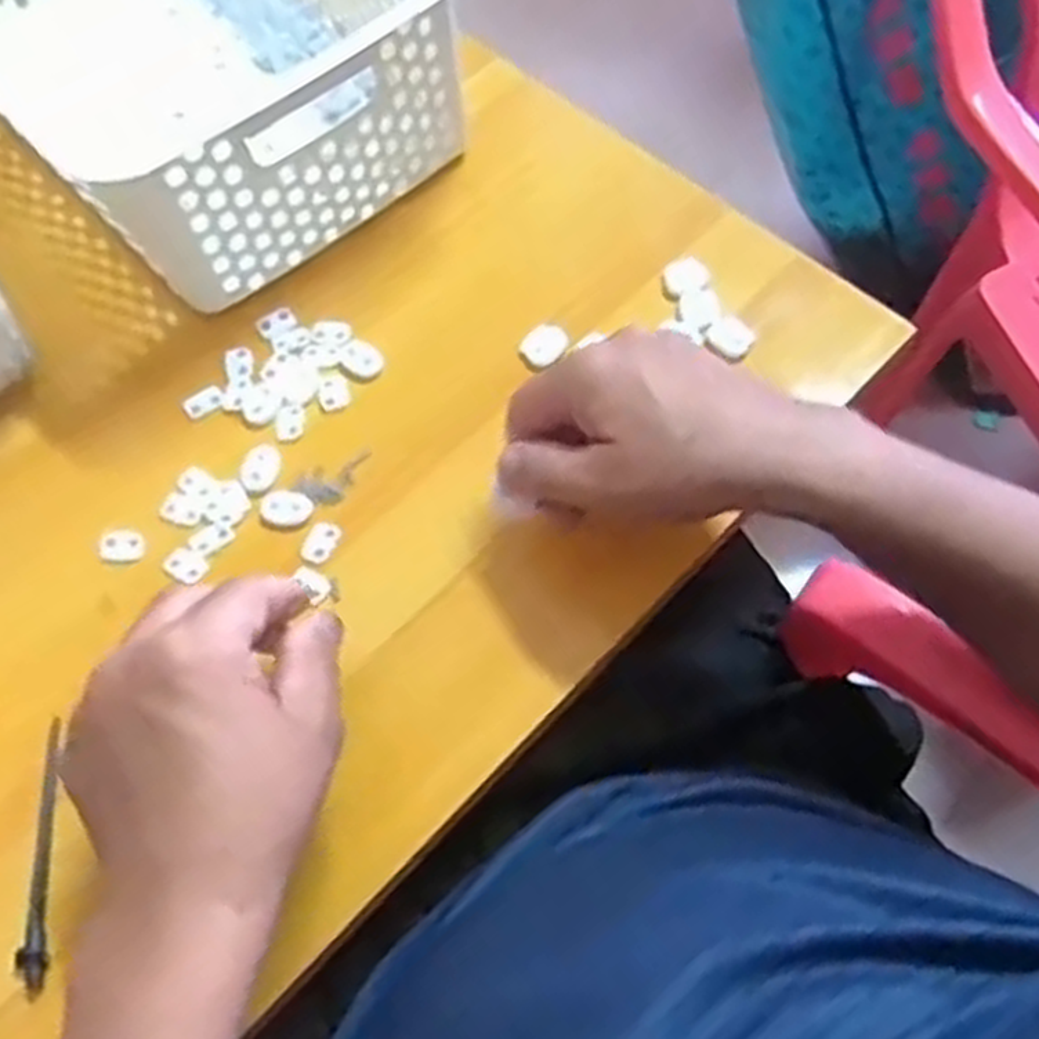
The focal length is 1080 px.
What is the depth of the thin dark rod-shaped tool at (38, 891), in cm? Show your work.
Edge pixels: (52, 722), (36, 995)
Physical span across the line of sight ≈ 10.7 cm
Span in the image = sqrt((52 - 36)^2 + (995 - 722)^2) = 273 px
Depth = focal length * physical span / span in the image = 1080 * 10.7 / 273 = 42.3 cm
